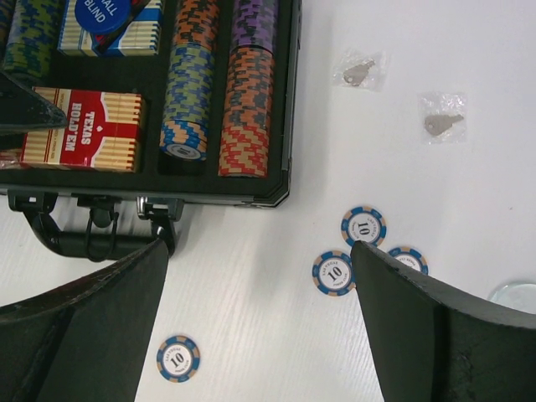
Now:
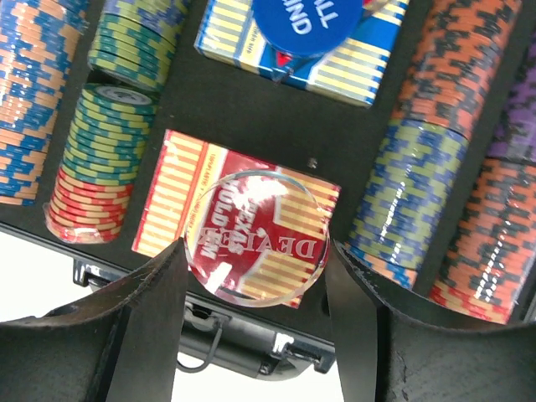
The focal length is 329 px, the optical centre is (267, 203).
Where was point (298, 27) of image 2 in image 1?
[99, 19]
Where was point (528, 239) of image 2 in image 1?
[250, 84]
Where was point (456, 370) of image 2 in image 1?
on the gripper
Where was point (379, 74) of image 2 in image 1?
[154, 33]
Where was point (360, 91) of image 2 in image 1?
[146, 44]
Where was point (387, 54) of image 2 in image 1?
[156, 22]
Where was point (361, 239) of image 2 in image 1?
[163, 117]
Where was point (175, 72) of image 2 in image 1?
[52, 67]
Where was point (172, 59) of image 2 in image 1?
[50, 62]
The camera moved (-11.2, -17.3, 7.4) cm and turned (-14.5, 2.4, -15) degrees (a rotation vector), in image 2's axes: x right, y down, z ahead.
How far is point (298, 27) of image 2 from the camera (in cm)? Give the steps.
Match in image 1: (99, 19)
Lens distortion: small
Without the rotation = (99, 19) rotated by (14.5, -2.4, 15) degrees = (120, -171)
Parallax in y = -171 - 27 = -198 px
Pixels from centre = -171 - 203 = -374 px
Depth = (focal length * move down - pixels from centre * move ahead) / parallax = (329 * (-17.3) - (-374) * 7.4) / (-198) = (-5691.7 - (-2767.6)) / (-198) = -2924.1 / (-198) = 14.8 cm
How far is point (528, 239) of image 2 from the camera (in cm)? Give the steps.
Match in image 1: (250, 84)
Lens distortion: small
Without the rotation = (250, 84) rotated by (14.5, -2.4, 15) degrees = (281, -24)
Parallax in y = -24 - 239 = -263 px
Pixels from centre = -24 - 203 = -227 px
Depth = (focal length * move down - pixels from centre * move ahead) / parallax = (329 * (-17.3) - (-227) * 7.4) / (-263) = (-5691.7 - (-1679.8)) / (-263) = -4011.9 / (-263) = 15.3 cm
